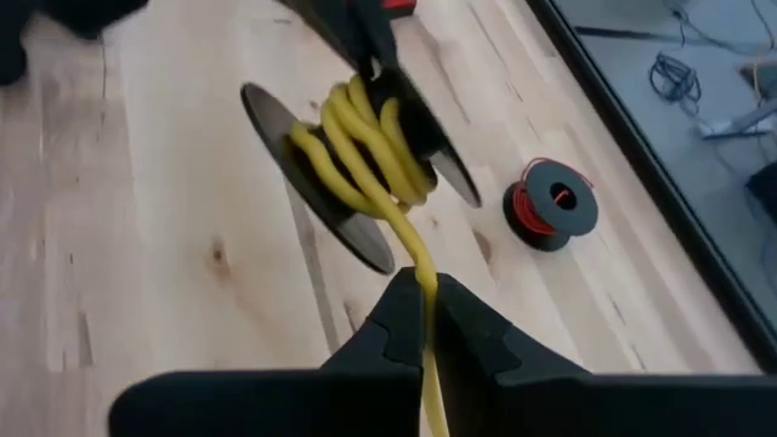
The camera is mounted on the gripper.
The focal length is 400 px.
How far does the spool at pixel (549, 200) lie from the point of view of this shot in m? Its depth is about 0.295 meters.
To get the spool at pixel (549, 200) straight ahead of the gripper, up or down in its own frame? Move the gripper down.
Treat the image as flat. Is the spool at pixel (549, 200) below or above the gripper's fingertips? In the image, the spool at pixel (549, 200) is above the gripper's fingertips.
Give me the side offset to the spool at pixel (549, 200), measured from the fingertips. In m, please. Probably 0.108 meters to the right.
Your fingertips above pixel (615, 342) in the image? Yes.
